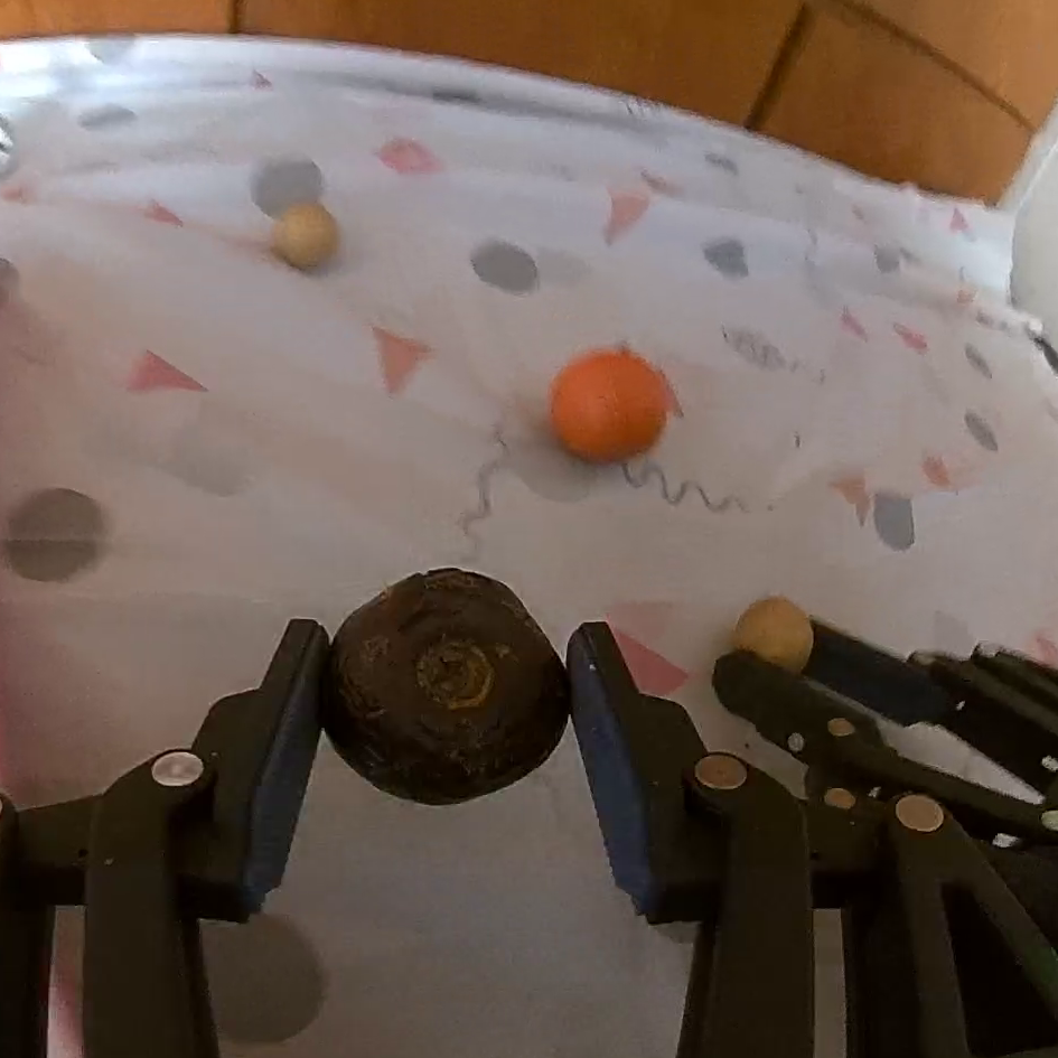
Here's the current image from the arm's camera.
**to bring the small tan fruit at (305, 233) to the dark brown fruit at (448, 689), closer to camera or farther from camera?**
Closer.

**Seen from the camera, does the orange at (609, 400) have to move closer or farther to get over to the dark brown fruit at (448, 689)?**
Closer.

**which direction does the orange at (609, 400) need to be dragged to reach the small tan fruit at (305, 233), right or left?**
Left.

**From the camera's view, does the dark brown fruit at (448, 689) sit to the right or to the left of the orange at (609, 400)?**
Left.

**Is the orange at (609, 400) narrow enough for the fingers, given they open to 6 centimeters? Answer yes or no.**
Yes.

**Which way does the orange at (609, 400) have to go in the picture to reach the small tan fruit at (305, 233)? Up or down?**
Up.

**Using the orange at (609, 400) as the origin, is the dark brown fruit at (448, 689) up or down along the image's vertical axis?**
Down.

